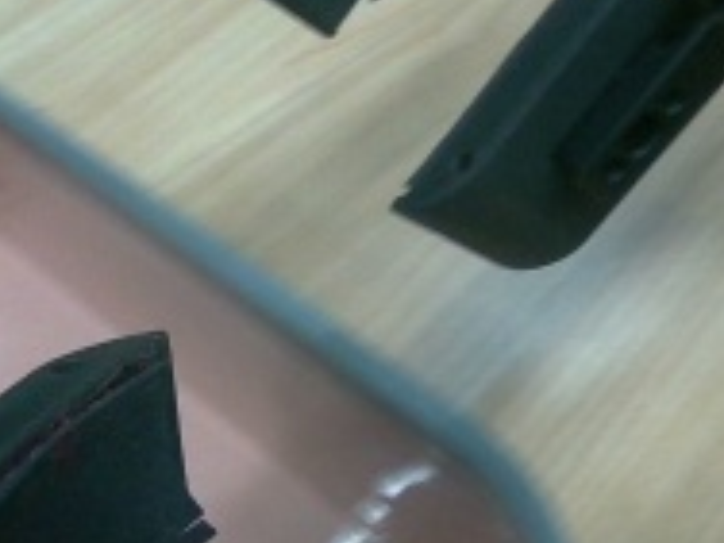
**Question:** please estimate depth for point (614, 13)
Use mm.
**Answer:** The camera is 93 mm from point (614, 13).

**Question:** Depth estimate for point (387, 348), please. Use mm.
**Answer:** It's 237 mm away.

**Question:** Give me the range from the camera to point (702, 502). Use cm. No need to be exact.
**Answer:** The camera is 19 cm from point (702, 502).

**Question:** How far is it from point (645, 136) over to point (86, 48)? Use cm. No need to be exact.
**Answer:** It's about 28 cm.

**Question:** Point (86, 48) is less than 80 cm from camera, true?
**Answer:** yes

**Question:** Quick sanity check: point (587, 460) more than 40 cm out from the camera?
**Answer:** no

